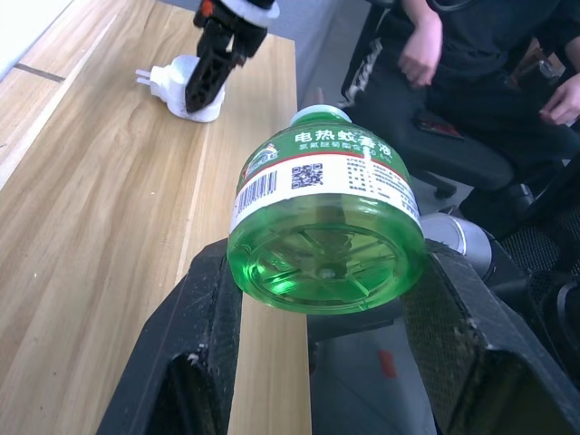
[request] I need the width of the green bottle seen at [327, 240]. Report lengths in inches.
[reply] 1.5
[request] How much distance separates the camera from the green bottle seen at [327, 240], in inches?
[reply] 2.8
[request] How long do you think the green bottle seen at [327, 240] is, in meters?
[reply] 0.057
